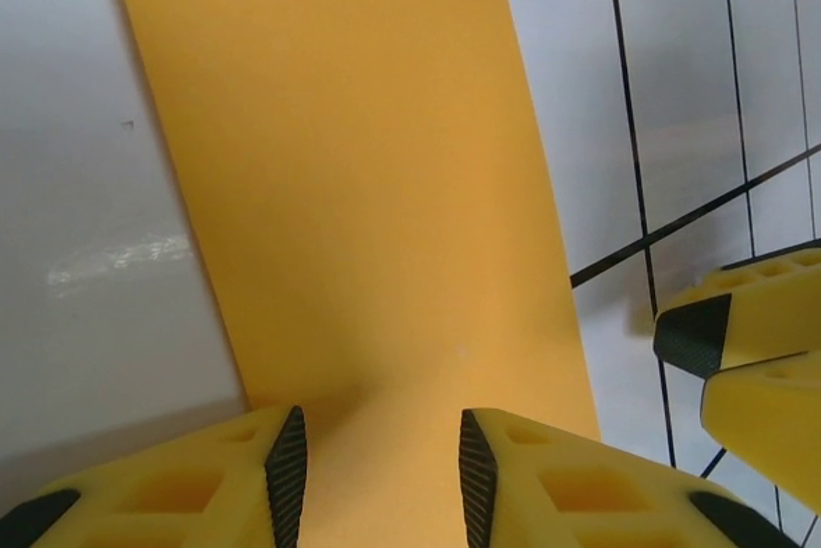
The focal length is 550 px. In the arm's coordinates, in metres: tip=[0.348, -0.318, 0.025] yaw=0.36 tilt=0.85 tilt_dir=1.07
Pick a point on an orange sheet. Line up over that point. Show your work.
Orange sheet: pixel (350, 173)
Spot straight below the gripper: (334, 414)
Offset right in the picture ≈ 0.003 m
Offset up in the picture ≈ 0.046 m
Picture right, in the arm's axes = (cos(yaw), sin(yaw)) = (cos(0.36), sin(0.36)) = (0.936, 0.352)
Picture up, in the arm's axes = (-sin(yaw), cos(yaw)) = (-0.352, 0.936)
Move = offset right * picture right + offset up * picture up = 0.003 * (0.936, 0.352) + 0.046 * (-0.352, 0.936) = (-0.013, 0.044) m
New position = tip + move = (0.348, -0.318) + (-0.013, 0.044) = (0.335, -0.274) m
Length of the move = sqrt((-0.013)^2 + 0.044^2) = 0.046 m
Lined up before moving (within 0.02 m)? 0.046 >= 0.02, so no
